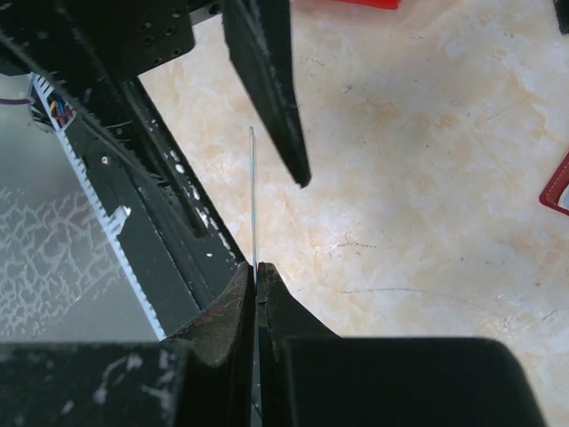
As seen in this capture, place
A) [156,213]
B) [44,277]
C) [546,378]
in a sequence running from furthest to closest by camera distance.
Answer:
[44,277], [156,213], [546,378]

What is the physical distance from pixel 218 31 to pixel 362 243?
250 millimetres

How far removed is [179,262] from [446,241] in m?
0.251

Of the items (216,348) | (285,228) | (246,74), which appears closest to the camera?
(216,348)

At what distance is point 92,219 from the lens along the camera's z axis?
438 millimetres

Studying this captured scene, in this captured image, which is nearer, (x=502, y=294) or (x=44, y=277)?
(x=502, y=294)

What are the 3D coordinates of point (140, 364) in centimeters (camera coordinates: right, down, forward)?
(-1.2, 1.3, 3.2)

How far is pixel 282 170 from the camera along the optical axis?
0.351 m

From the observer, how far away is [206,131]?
1.261 feet

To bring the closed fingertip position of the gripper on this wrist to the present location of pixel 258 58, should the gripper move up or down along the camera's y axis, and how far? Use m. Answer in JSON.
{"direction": "up", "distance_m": 0.074}

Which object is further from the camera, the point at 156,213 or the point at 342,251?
the point at 156,213

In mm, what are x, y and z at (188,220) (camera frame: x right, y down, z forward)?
(-36, 3, 143)

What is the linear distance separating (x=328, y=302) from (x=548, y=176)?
189mm

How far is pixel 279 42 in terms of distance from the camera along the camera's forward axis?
128 mm

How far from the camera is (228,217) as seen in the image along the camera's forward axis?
1.224ft

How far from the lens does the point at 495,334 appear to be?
0.284 m

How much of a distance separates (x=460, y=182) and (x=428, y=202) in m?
0.026

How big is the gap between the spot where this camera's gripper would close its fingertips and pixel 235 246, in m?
0.225

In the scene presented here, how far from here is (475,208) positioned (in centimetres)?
29.1

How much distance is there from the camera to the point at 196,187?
0.388 meters

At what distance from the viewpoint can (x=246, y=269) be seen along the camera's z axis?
0.442ft

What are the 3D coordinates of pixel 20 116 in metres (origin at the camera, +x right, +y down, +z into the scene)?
(-0.355, -0.131, 0.498)

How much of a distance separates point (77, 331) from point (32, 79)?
0.329m

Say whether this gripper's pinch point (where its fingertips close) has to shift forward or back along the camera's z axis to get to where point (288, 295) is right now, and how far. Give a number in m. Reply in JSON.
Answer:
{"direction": "back", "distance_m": 0.042}

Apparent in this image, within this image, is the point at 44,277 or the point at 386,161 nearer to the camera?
the point at 386,161

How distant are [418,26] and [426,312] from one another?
0.739ft

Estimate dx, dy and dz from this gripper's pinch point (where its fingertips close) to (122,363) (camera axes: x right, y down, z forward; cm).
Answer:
(-0.4, -0.9, -11.7)
